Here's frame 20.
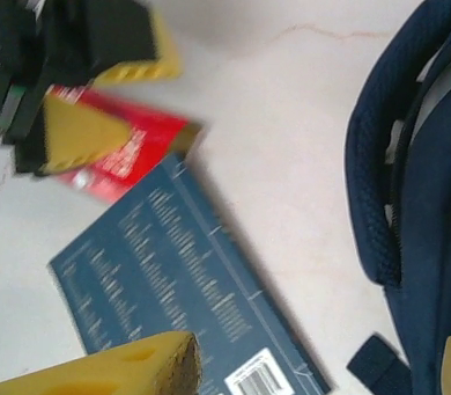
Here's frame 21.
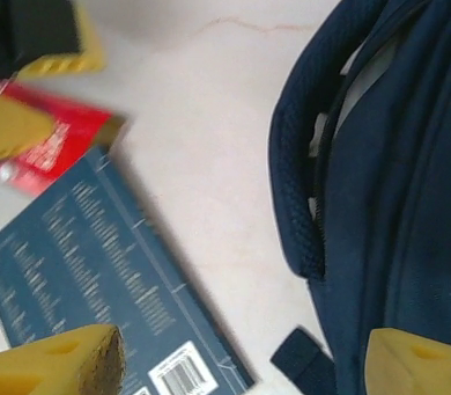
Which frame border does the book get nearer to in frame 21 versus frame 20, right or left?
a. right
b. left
b
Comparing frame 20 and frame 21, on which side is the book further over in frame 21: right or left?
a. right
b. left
b
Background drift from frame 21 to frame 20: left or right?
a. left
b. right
b
